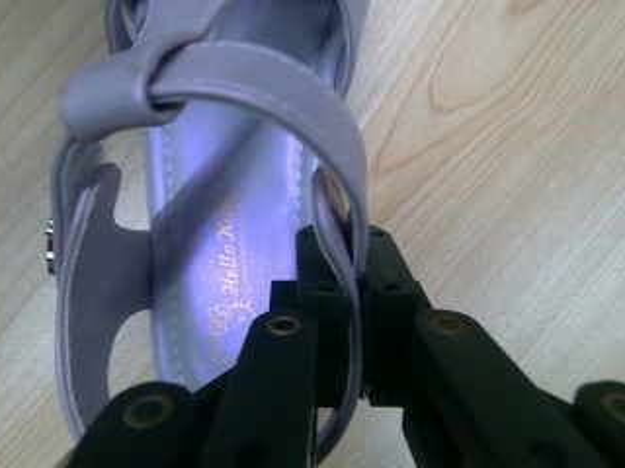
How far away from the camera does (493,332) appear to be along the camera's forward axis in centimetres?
13.5

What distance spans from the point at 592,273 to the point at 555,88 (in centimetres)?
6.1

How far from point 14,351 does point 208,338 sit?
0.215 ft

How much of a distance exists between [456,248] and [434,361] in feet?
0.251

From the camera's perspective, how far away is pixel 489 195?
13.6 cm

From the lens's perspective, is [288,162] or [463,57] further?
[463,57]

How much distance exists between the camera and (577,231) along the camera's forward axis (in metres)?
0.138

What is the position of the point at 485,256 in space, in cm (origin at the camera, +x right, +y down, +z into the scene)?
(5.4, 0.7, 13.6)

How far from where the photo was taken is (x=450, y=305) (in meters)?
0.134

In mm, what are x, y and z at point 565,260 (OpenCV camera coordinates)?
(80, 8, 138)

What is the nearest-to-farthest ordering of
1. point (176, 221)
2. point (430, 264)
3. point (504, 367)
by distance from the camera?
point (504, 367), point (176, 221), point (430, 264)

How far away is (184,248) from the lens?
11.3 centimetres

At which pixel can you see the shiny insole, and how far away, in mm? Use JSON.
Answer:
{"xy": [204, 254], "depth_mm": 113}

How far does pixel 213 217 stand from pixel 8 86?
0.081m

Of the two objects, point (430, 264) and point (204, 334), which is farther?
point (430, 264)

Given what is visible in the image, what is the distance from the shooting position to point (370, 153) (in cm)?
13.4

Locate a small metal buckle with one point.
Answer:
[49, 238]

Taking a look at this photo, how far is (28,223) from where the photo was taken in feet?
0.414

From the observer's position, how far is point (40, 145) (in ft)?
0.417
